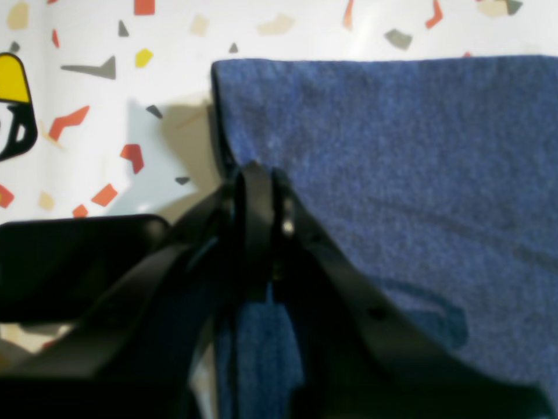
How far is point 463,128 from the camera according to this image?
4.64 inches

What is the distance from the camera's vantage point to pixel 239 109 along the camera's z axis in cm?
11.6

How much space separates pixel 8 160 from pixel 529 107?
0.201 m

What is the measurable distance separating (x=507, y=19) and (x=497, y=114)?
0.127 ft

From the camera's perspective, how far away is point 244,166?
4.27 inches

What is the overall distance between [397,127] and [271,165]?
48 mm

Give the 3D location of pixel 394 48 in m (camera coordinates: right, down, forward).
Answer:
(0.043, -0.060, 0.123)

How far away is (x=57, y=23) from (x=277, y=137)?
110mm

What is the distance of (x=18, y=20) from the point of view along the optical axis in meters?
0.130

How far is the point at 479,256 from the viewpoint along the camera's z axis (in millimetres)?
113

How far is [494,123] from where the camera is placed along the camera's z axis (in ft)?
0.385

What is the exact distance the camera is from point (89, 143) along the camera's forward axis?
122 mm

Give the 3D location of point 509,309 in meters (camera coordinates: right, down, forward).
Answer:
(0.077, 0.034, 0.111)

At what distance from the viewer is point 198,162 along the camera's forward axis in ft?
0.395

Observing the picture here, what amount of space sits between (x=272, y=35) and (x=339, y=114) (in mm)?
42

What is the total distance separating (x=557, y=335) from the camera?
0.110m

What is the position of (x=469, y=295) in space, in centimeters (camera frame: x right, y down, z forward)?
(6.4, 2.9, 11.2)

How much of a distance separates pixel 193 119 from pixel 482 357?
0.133 meters
